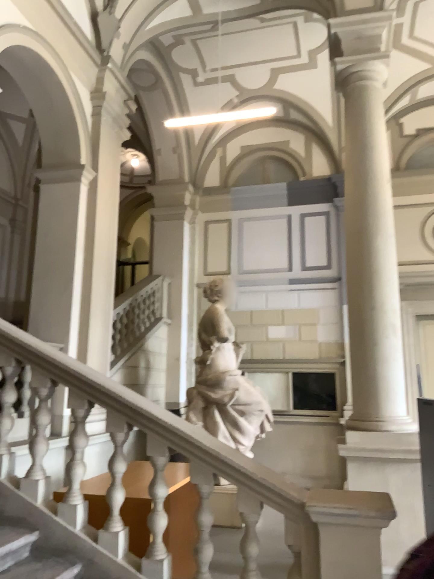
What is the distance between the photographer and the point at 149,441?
2.97 m

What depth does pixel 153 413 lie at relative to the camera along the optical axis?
2.82 meters

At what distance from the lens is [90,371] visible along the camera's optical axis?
2982 mm

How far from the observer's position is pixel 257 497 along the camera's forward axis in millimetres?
2658

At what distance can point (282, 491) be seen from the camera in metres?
2.56

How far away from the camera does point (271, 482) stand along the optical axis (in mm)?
2623

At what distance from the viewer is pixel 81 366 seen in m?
2.99

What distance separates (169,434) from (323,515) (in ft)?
3.03

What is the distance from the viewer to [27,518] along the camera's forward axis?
9.47ft

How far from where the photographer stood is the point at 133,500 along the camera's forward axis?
2.92 metres

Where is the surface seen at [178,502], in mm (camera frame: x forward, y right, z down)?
(2727, -210, 1226)

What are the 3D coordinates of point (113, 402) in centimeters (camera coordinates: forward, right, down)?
(289, -61, 71)

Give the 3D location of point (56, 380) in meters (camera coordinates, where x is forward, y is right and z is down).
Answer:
(3.03, -0.99, 0.60)

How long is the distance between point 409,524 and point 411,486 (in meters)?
0.22
